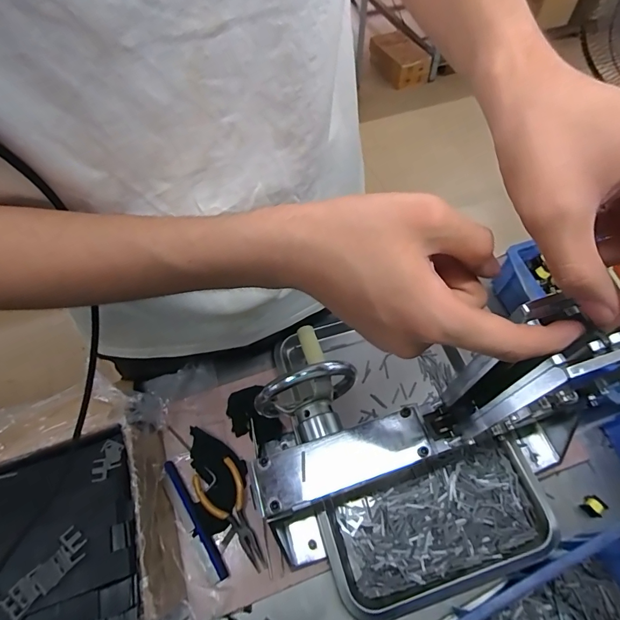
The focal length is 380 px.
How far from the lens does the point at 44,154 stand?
21.5 centimetres

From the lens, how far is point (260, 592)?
0.411 metres

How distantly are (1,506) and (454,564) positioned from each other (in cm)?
49.5

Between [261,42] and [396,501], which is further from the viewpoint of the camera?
[396,501]

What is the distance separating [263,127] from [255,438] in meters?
0.376

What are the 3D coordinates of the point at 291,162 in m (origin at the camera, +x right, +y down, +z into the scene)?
(-0.012, -0.096, 0.251)

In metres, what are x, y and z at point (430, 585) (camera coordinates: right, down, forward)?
(0.126, 0.289, 0.403)

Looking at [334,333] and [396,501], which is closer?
[396,501]

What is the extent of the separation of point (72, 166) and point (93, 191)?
22 millimetres

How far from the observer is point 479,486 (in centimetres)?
45.2

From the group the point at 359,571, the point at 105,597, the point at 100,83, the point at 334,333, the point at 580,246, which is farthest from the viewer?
the point at 334,333

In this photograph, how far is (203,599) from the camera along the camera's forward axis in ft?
1.331

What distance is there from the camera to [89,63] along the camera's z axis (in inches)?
7.55

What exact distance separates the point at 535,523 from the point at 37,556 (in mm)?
529

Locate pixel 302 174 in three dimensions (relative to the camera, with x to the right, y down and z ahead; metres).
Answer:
(-0.005, -0.092, 0.261)

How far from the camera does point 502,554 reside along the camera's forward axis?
417mm

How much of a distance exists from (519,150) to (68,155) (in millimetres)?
243

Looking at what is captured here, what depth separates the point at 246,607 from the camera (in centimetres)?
41.1

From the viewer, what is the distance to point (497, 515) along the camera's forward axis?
43.7 centimetres

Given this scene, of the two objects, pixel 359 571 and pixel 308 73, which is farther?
pixel 359 571

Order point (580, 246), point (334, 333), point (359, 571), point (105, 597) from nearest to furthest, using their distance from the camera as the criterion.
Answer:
1. point (580, 246)
2. point (105, 597)
3. point (359, 571)
4. point (334, 333)

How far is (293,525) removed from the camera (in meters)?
0.436

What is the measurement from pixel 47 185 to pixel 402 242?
0.701 feet
